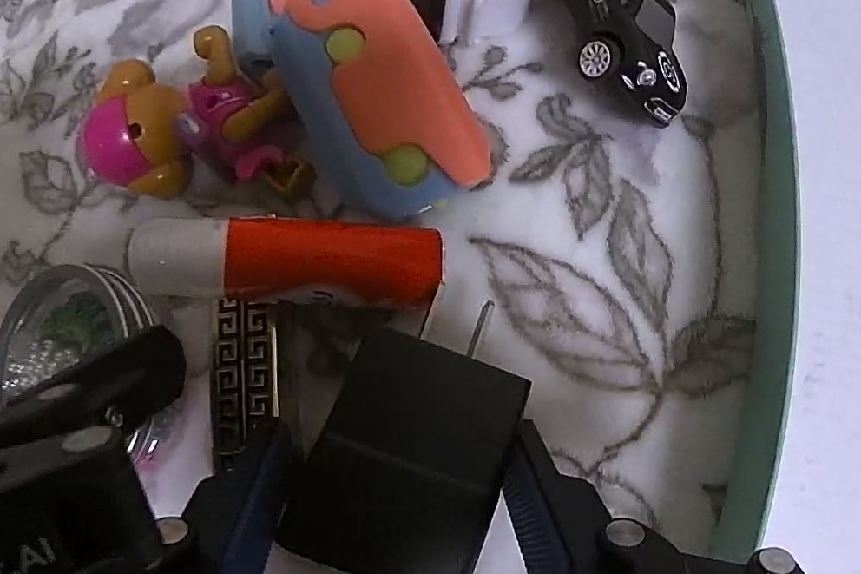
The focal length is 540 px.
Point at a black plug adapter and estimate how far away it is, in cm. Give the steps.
Pixel: (407, 478)
Edge pixels: (319, 432), (500, 498)
Span in pixels = √((500 − 319)² + (498 − 432)²) = 193 px
Real span ≈ 4.0 cm
Distance from the camera = focal length × real span / span in pixels = 540 × 4.0 / 193 = 11.2 cm
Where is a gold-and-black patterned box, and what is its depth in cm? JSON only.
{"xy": [246, 373], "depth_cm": 13.4}
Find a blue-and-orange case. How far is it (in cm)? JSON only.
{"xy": [372, 87], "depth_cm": 13.0}
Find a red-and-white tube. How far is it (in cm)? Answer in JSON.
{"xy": [329, 260], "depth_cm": 12.1}
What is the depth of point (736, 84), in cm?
13.5
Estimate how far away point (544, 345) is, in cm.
13.2
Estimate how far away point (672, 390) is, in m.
0.12
